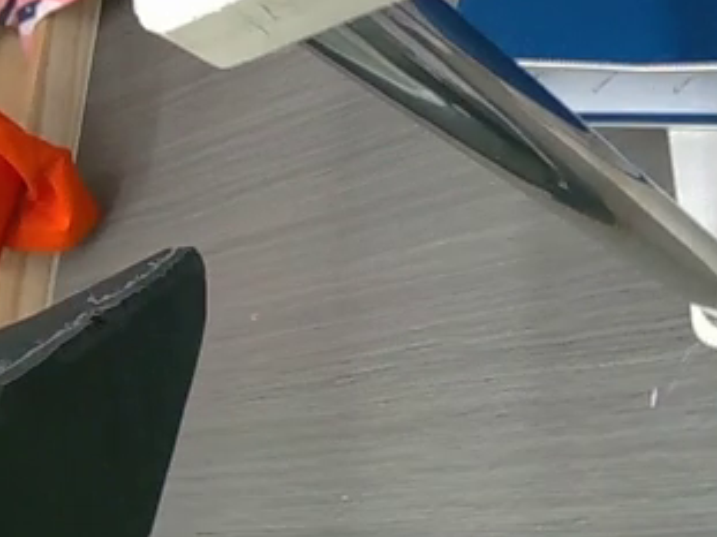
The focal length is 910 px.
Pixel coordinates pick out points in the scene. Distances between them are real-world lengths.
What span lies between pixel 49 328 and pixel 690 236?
0.723ft

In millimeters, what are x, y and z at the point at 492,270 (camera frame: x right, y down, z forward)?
(76, 1, 513)

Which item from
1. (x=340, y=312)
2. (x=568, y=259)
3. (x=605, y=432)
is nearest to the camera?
(x=605, y=432)

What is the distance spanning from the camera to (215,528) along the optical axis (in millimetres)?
600

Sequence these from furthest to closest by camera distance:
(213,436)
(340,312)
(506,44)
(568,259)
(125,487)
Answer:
(213,436) → (340,312) → (568,259) → (506,44) → (125,487)

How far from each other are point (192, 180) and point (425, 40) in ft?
1.791

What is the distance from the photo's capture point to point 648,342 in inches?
17.46

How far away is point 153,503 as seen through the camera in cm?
13.8

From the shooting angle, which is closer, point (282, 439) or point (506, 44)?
point (506, 44)

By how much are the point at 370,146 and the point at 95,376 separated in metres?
0.493

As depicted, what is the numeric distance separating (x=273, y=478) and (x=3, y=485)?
495 mm

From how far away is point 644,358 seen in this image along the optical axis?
1.455 feet

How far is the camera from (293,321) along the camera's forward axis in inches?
23.67

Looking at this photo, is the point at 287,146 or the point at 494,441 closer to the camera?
the point at 494,441

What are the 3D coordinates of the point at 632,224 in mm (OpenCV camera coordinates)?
(80, -13, 258)

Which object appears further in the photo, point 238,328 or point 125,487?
point 238,328

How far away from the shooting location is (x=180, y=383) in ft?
0.486

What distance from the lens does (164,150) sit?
29.05 inches

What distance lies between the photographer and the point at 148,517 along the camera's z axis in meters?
0.136

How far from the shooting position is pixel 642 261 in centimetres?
28.2

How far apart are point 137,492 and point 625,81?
1.070 ft

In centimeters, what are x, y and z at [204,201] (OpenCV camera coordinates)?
(-11.4, -5.1, 69.1)

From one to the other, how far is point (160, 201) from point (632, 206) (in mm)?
527
